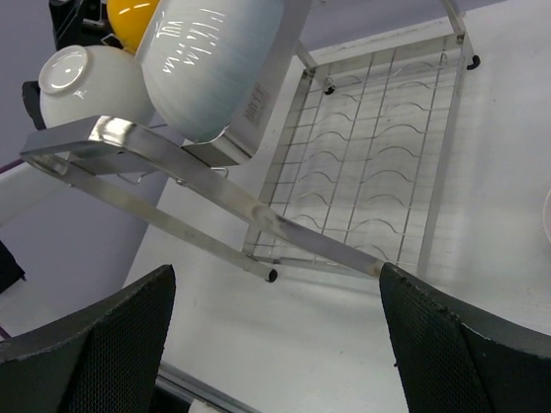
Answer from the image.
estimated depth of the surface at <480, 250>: 47.1 centimetres.
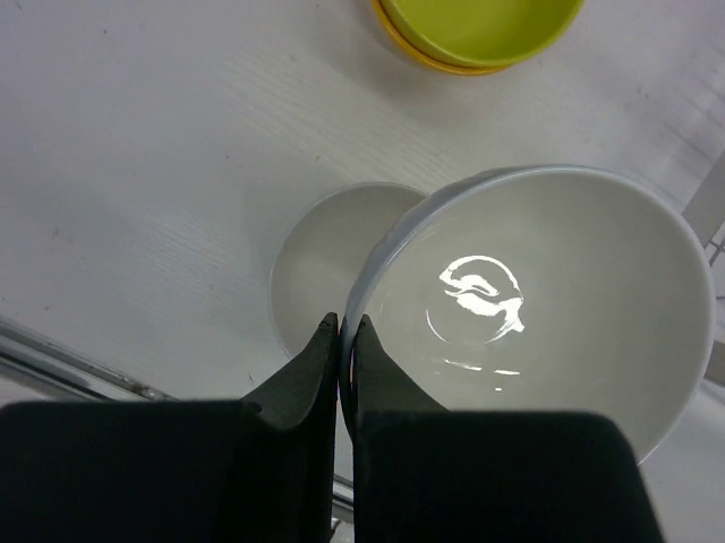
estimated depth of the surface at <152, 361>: 28.6 centimetres.
